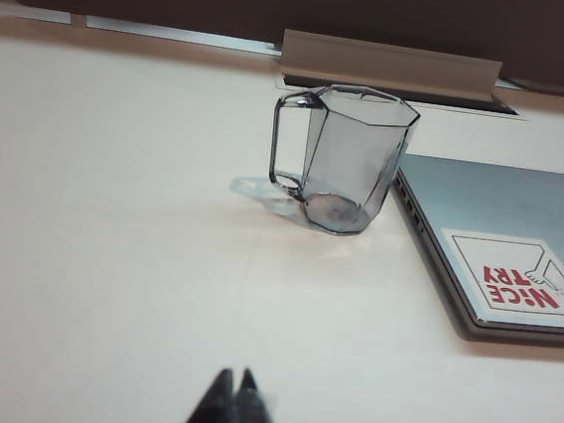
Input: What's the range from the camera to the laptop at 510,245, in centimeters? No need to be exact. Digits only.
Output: 37
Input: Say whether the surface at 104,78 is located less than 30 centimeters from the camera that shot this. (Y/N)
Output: N.
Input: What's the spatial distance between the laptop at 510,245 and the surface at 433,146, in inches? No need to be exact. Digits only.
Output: 9
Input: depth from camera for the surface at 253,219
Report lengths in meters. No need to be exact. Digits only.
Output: 0.37
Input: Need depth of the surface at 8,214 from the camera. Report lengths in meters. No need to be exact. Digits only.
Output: 0.33
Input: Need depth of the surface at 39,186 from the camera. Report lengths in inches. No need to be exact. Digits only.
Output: 14
